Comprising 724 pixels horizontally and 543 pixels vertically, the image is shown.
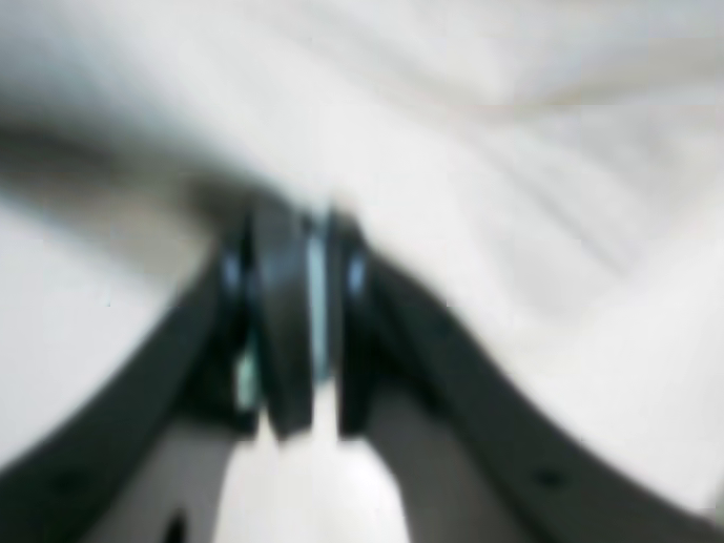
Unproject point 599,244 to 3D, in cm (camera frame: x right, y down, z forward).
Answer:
(8.5, -1.0, 21.6)

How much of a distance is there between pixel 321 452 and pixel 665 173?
0.524 feet

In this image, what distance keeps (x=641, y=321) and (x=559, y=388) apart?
44 millimetres

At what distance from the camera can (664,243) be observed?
0.755 feet

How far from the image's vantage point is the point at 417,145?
17.5 cm

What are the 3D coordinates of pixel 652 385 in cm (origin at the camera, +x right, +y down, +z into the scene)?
(12.0, 4.8, 24.9)

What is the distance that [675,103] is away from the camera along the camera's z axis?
0.21 m

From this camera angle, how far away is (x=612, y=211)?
215mm

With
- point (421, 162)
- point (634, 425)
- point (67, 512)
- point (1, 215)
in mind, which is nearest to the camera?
point (67, 512)

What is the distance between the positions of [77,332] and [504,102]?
143 mm

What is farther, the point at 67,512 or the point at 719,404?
the point at 719,404

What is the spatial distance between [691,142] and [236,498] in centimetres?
20.4

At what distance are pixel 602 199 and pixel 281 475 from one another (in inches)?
5.75

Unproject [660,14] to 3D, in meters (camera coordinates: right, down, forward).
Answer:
(0.098, -0.085, 0.201)

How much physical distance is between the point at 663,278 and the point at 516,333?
7.0cm

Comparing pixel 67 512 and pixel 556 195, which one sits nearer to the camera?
pixel 67 512

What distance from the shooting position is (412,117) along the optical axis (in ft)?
0.57

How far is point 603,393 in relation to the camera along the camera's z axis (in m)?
0.24

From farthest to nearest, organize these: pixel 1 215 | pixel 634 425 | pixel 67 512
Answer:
pixel 634 425
pixel 1 215
pixel 67 512

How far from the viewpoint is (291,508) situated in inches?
7.45

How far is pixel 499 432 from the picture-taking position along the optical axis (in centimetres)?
6.6

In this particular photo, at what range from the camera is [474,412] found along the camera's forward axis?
7.0cm

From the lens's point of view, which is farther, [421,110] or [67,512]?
[421,110]
